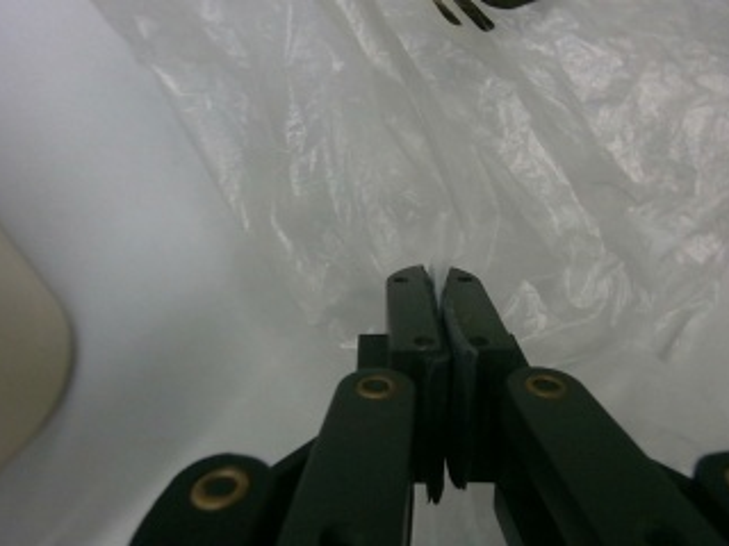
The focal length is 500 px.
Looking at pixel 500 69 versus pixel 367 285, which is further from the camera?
pixel 500 69

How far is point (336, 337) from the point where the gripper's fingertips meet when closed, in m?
0.032

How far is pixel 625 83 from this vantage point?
0.148 meters

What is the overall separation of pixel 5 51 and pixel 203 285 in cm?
14.2

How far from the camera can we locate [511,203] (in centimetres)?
13.0

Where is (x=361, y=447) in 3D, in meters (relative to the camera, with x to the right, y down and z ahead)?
(0.000, 0.021, 0.061)

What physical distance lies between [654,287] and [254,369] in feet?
0.360

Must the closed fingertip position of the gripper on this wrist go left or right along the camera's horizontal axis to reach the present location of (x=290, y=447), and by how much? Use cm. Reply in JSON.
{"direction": "left", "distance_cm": 3.4}

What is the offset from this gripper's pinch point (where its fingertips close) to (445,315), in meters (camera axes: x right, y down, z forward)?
(0.000, 0.000, -0.019)

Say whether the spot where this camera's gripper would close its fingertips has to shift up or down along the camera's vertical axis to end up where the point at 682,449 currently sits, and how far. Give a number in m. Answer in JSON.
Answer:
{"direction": "down", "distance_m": 0.032}

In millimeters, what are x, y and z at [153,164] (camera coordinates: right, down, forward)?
(-70, -36, 169)

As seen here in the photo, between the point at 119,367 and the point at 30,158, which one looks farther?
the point at 30,158

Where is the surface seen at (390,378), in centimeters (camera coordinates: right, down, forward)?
(0.4, 1.6, 7.5)

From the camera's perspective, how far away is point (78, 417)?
0.143 m

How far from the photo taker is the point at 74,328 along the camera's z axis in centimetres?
15.2

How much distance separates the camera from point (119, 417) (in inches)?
5.55

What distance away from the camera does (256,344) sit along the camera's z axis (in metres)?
0.141

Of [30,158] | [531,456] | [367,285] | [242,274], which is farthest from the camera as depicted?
[30,158]

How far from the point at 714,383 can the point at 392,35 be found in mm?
140

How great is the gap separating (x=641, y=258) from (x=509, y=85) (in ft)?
0.219

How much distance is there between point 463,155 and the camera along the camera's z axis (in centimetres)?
14.2

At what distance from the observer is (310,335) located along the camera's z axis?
0.139m

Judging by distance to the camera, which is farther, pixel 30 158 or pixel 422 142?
pixel 30 158

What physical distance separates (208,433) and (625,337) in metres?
0.107

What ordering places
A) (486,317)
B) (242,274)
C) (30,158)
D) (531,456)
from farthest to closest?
(30,158) → (242,274) → (486,317) → (531,456)

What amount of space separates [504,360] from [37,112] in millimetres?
194

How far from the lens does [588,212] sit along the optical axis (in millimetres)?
122
